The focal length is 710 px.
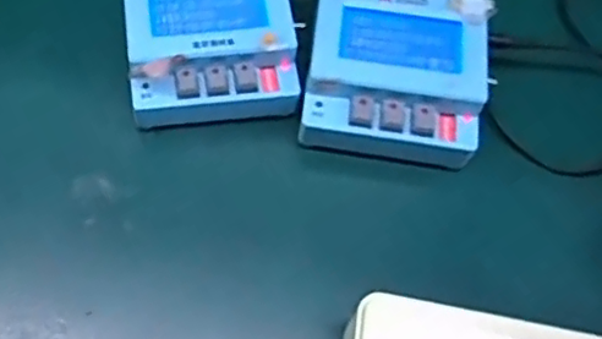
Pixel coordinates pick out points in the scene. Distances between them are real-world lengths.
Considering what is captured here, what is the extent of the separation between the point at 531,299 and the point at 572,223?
0.05 metres

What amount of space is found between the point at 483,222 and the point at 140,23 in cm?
24.3

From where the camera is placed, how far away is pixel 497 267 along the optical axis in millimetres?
466

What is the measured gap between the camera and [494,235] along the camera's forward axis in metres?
0.46

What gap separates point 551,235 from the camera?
45.0cm

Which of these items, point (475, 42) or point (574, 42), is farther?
point (574, 42)

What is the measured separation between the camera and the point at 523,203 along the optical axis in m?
0.45

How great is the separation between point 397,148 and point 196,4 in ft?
0.49

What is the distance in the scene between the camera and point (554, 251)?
1.475ft

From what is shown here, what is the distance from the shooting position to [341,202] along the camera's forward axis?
20.01 inches

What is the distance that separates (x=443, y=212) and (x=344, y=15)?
0.456 feet

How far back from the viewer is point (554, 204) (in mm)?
455

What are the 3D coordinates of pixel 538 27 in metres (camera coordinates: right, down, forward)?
(0.160, -0.098, 0.519)

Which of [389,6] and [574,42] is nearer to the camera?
[389,6]

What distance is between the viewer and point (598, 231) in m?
0.46

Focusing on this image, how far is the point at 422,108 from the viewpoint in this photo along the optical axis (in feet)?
1.41

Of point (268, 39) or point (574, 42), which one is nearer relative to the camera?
point (268, 39)

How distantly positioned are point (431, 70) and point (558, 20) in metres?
0.14

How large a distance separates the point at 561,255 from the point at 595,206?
40mm

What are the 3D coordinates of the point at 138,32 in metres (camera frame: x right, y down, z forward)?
(-0.097, -0.083, 0.419)

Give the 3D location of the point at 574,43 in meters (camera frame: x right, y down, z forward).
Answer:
(0.181, -0.085, 0.512)
